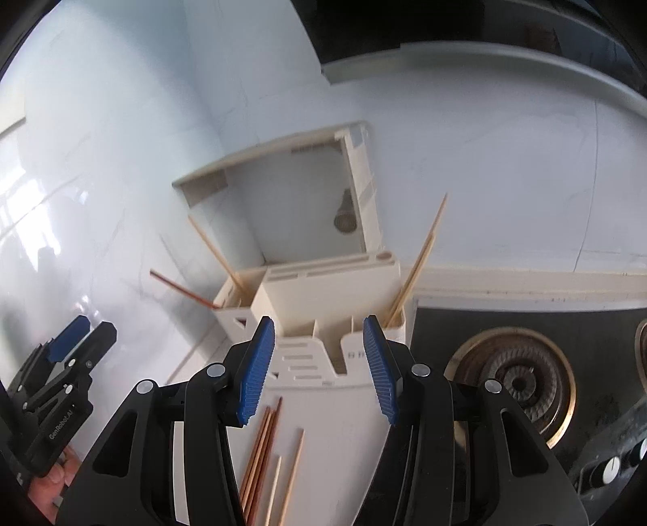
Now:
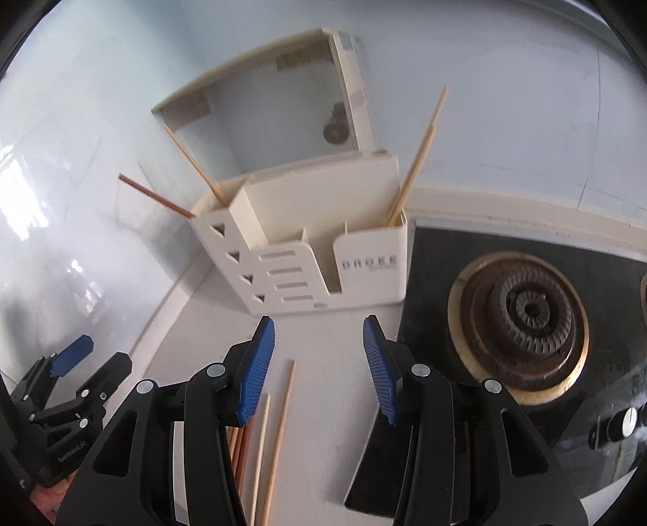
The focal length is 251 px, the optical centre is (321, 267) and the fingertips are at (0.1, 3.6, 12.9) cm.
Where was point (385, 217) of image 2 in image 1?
[387, 312]
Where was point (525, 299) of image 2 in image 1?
[513, 374]
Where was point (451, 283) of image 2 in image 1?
[446, 363]
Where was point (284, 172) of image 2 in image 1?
[299, 271]
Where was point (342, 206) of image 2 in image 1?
[350, 304]
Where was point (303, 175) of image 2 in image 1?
[316, 278]
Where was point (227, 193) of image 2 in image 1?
[246, 282]
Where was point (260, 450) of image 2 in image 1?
[271, 502]
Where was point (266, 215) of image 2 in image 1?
[282, 308]
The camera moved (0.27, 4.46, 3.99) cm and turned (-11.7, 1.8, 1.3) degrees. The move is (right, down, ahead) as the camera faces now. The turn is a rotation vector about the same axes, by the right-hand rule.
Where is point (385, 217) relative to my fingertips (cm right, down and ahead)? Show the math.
Match in image 1: (387, 312)
Lens distortion: too large to triangulate
Depth by eye ≈ 25.4 cm
Right of the camera ≈ 6.7 cm
Down from the camera ≈ -5.3 cm
Offset = (right, down, depth) − fingertips = (6.7, -5.3, 25.4) − (0.1, 3.6, 12.9) = (6.6, -8.9, 12.5) cm
Would closing now pinch that exact spot? no
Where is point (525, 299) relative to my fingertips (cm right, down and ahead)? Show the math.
Match in image 1: (513, 374)
Lens distortion: too large to triangulate
Depth by eye ≈ 21.9 cm
Right of the camera ≈ 23.9 cm
Down from the camera ≈ 3.8 cm
Offset = (right, down, depth) − fingertips = (23.9, 3.8, 21.9) − (0.1, 3.6, 12.9) = (23.8, 0.2, 9.0) cm
Would closing now pinch that exact spot? no
